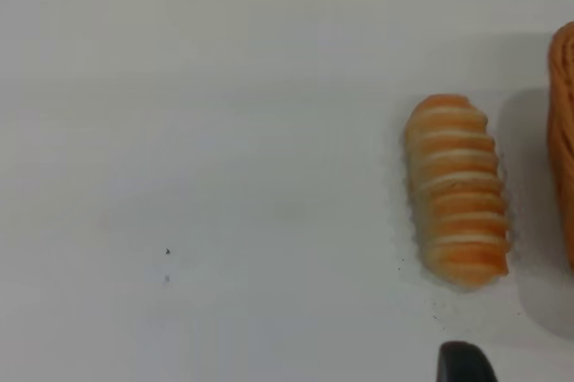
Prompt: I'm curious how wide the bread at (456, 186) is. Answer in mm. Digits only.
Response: 63

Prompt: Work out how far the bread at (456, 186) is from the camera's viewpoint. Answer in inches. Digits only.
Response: 18.2

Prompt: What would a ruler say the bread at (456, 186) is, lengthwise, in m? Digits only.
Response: 0.148

